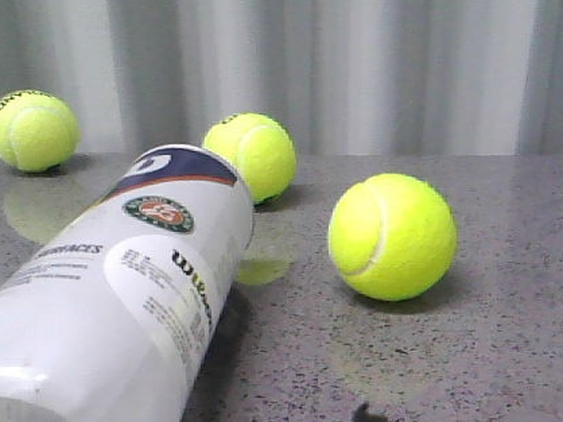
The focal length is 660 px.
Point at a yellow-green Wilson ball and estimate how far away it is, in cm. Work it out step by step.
Location: (249, 140)
Endpoints: (226, 119), (287, 185)
Size in pixels = sqrt((287 - 226)**2 + (185 - 119)**2) = 90 px
Actual size ~ 6.2 cm
Distance = focal length * actual size / size in pixels = 660 * 6.2 / 90 = 45.5 cm
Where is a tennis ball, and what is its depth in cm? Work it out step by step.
Location: (393, 235)
Endpoints: (327, 237), (455, 237)
Size in pixels = 455 - 327 = 128 px
Actual size ~ 6.5 cm
Distance = focal length * actual size / size in pixels = 660 * 6.5 / 128 = 33.5 cm
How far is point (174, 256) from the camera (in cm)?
24.4
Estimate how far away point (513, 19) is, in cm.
59.1
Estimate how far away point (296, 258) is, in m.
0.404
